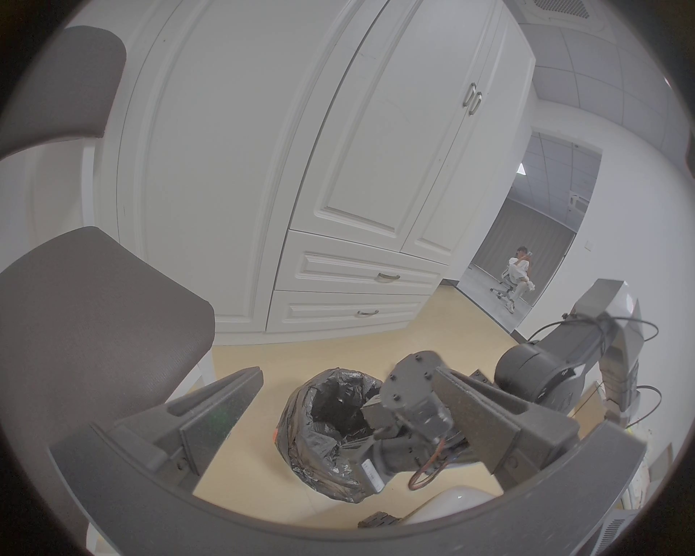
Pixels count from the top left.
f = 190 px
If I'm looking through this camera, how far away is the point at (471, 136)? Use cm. Its depth is about 47.6cm.
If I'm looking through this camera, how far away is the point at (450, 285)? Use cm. Its depth is about 228.3cm.
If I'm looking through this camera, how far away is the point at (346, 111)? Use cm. Its depth is about 32.2cm.
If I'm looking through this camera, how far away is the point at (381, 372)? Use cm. Its depth is about 72.7cm.
